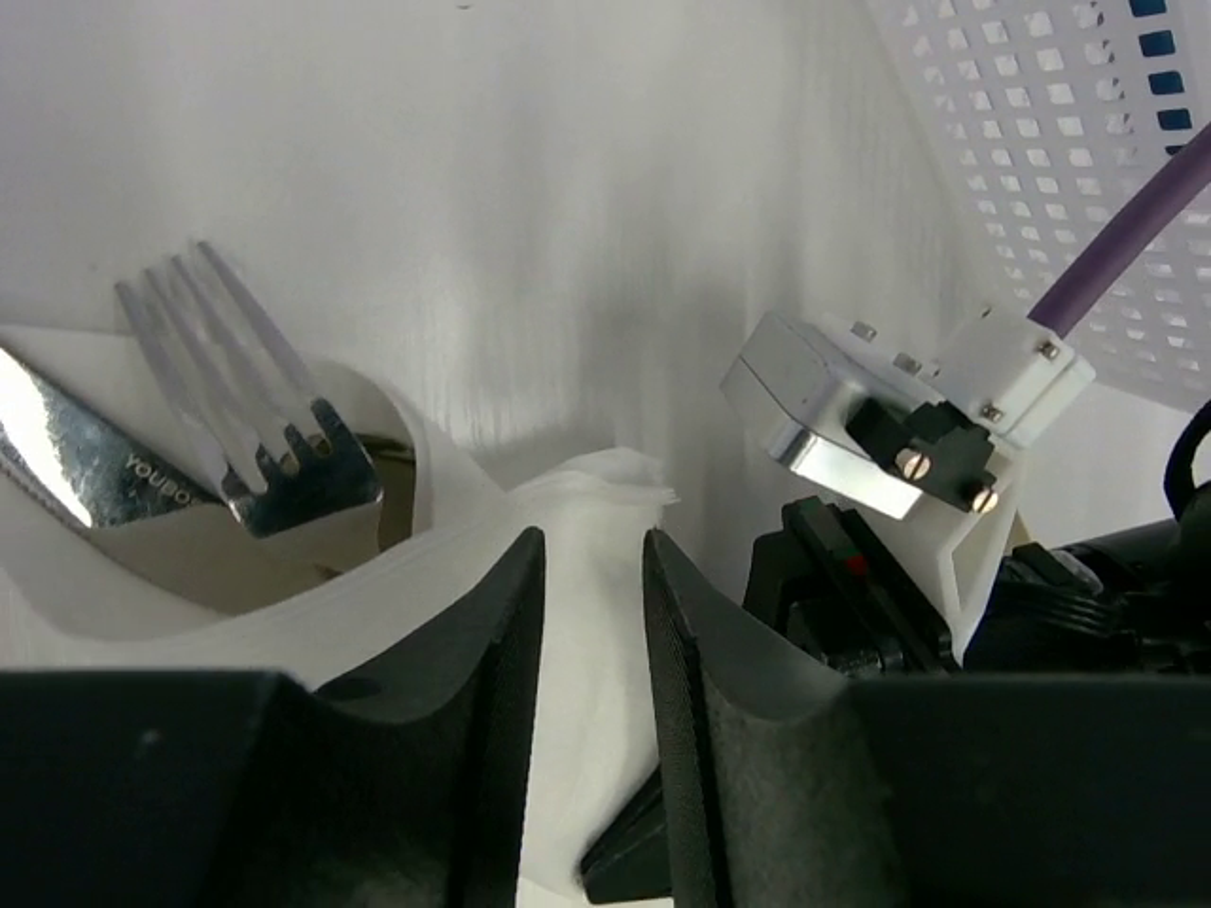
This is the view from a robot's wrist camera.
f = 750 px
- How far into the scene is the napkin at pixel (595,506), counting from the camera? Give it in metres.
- 0.210 m
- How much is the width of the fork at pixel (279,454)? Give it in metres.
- 0.028 m
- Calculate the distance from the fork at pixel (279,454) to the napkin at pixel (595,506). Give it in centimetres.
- 8.7 cm
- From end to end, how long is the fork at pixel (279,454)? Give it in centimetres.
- 7.3 cm
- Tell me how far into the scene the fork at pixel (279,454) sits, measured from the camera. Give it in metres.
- 0.152 m
